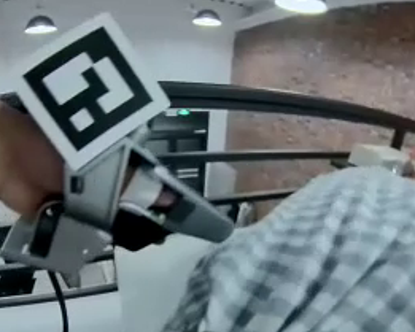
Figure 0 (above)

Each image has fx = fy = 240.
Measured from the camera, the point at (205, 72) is 6.26m away.
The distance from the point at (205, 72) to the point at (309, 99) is 5.85m.
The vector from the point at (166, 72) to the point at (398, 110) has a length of 4.91m.
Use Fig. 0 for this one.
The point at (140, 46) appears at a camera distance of 5.40m.
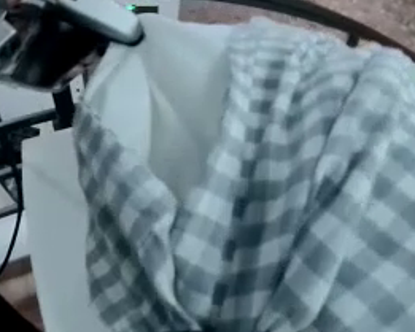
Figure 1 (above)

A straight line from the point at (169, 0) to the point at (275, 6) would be 5.98m long.
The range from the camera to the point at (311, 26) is 3.01m.
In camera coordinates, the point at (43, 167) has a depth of 0.28m.
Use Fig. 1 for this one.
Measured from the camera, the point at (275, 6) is 0.85m away.
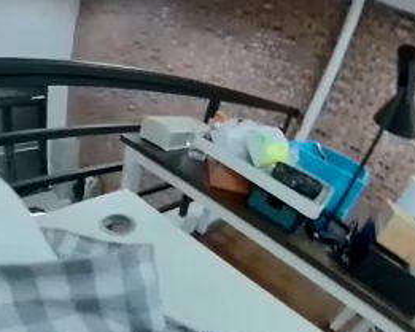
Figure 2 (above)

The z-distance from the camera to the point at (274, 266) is 1.60m.
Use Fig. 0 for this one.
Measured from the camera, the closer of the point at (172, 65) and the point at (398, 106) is the point at (398, 106).
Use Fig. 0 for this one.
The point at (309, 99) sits 0.86m from the camera.
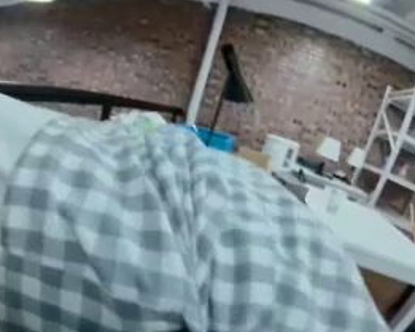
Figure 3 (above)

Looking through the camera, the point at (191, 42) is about 2.95m away.
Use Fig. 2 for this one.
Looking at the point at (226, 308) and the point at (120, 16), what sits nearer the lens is the point at (226, 308).
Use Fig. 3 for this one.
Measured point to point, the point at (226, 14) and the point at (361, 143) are 2.23m apart.
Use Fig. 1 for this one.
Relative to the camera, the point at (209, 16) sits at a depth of 4.85m.
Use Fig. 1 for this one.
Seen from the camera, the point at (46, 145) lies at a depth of 0.31m.
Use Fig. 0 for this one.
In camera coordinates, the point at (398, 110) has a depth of 2.52m.
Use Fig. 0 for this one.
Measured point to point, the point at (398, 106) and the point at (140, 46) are 5.17m apart.
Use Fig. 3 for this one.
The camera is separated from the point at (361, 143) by 2.67m.
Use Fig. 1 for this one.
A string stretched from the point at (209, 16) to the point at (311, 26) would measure 2.58m.
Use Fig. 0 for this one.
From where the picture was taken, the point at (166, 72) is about 5.84m away.
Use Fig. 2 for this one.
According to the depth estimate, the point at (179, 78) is 1.07m from the camera.
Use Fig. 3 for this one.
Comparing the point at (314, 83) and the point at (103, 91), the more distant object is the point at (103, 91).
